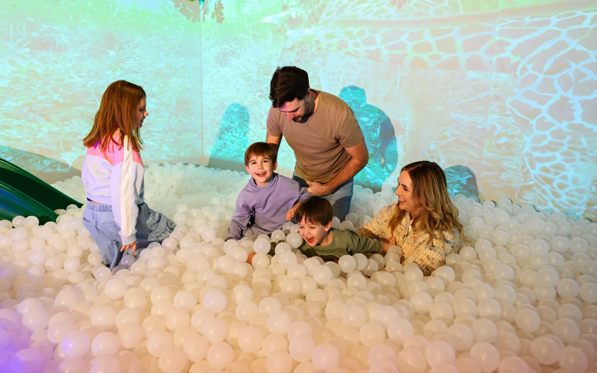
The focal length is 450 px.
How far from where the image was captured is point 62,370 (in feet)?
4.69

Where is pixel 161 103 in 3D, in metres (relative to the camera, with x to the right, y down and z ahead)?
(-1.27, -0.77, 4.14)

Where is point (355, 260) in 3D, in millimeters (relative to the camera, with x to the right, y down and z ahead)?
(256, 334, 2016)

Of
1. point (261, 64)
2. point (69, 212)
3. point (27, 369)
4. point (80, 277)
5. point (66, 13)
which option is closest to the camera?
point (27, 369)

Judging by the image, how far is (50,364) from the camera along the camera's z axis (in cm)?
148

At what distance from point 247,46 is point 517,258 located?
2843mm

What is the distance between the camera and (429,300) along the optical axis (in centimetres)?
175

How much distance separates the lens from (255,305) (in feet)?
5.48

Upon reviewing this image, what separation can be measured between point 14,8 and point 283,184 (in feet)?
7.68

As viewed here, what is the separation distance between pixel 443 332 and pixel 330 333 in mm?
406

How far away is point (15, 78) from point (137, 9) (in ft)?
3.86

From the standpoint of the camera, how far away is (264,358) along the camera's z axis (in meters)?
1.53

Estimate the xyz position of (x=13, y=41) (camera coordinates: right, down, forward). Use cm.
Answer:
(-197, -100, 310)

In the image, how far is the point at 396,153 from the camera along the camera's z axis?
11.2ft

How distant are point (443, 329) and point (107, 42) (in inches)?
131

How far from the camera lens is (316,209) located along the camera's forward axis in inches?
80.6

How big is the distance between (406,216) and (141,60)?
9.29ft

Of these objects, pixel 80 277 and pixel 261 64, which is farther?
pixel 261 64

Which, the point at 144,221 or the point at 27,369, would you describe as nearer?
the point at 27,369

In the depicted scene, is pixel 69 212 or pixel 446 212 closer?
pixel 446 212

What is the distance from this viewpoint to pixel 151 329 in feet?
5.27

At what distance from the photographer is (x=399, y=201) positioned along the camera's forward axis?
219cm

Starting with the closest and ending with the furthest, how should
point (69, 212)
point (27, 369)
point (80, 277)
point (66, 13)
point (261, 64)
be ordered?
point (27, 369) → point (80, 277) → point (69, 212) → point (66, 13) → point (261, 64)
